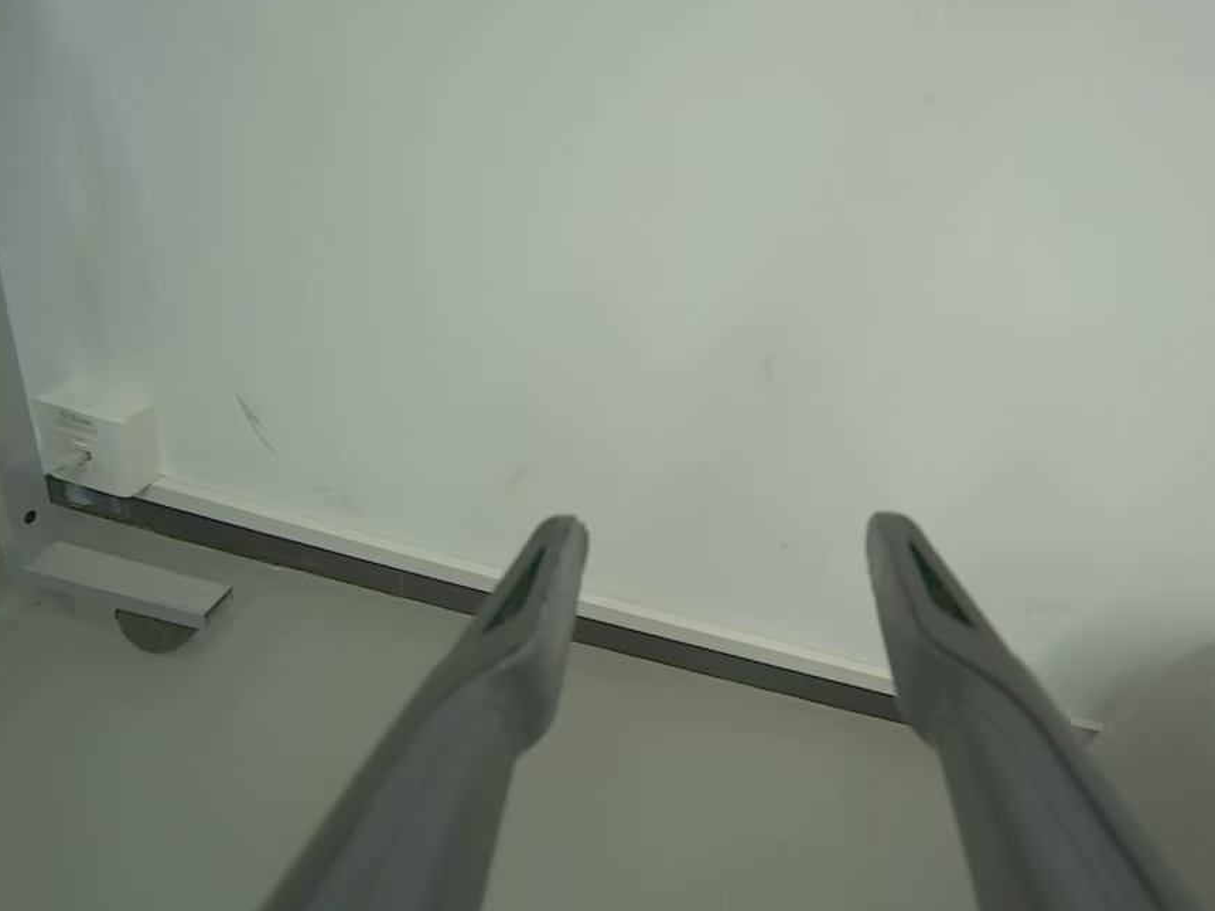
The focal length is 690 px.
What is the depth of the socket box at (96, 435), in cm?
67.7
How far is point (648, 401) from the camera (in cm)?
64.0
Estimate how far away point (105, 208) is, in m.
0.581
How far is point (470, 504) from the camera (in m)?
0.707
